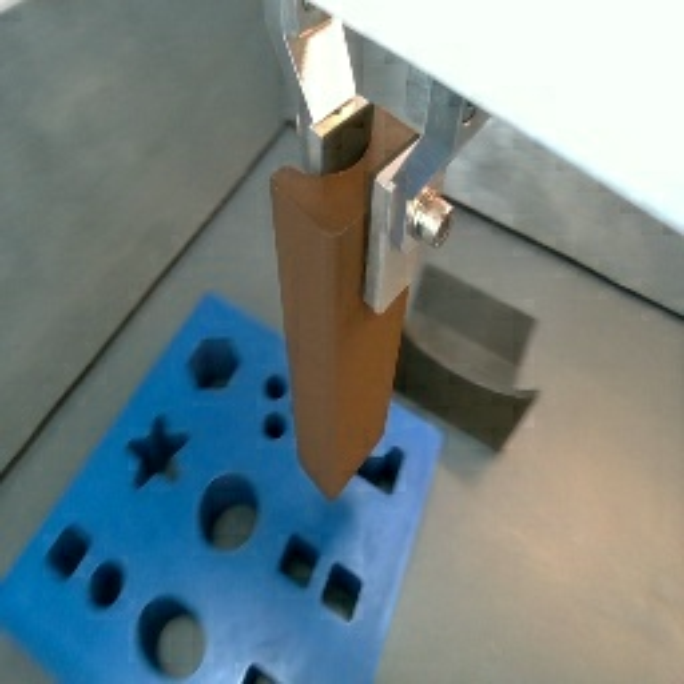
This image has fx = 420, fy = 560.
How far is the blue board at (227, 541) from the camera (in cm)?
27.8
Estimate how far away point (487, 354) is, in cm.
42.5
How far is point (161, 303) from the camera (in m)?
0.437
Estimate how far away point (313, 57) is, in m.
0.118
